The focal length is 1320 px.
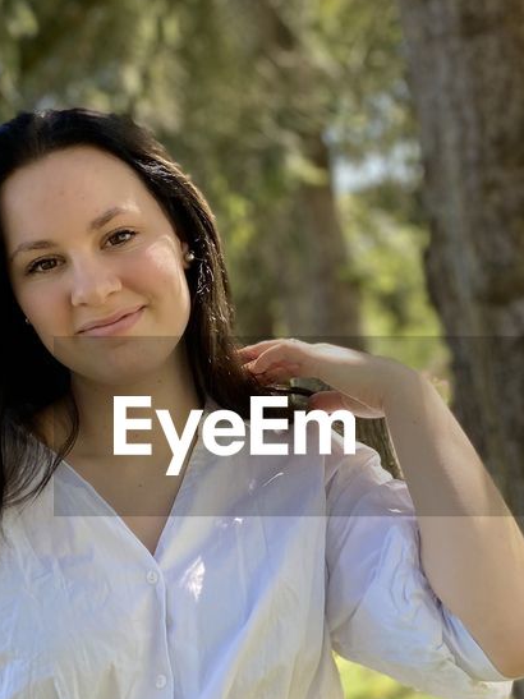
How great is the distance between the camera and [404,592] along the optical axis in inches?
58.5

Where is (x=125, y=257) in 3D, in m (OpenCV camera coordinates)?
(-0.16, -0.10, 1.52)

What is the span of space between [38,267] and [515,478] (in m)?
1.65

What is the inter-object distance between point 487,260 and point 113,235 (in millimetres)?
1540

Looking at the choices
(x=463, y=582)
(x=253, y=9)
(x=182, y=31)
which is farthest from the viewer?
(x=253, y=9)

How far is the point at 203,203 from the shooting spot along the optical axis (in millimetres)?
1703

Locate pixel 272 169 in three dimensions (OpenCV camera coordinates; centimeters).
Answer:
(5, -86, 638)

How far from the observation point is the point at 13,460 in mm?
1525

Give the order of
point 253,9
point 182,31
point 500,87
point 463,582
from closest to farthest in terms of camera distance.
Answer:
point 463,582, point 500,87, point 182,31, point 253,9

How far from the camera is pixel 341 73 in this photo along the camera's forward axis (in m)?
8.42

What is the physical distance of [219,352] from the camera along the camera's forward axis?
1678 millimetres

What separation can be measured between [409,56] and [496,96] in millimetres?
262

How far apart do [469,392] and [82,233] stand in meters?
1.67

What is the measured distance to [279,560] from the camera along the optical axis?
1502mm

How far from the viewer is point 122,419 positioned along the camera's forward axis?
160cm

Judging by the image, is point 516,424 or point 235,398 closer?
point 235,398

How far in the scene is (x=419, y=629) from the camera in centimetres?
148

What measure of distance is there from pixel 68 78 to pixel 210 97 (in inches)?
46.9

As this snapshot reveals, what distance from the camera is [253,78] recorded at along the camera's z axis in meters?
6.08

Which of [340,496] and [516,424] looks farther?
[516,424]

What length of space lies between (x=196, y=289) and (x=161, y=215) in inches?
4.7

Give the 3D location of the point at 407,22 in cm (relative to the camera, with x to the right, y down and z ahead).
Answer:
(33, -74, 305)

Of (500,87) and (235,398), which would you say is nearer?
(235,398)
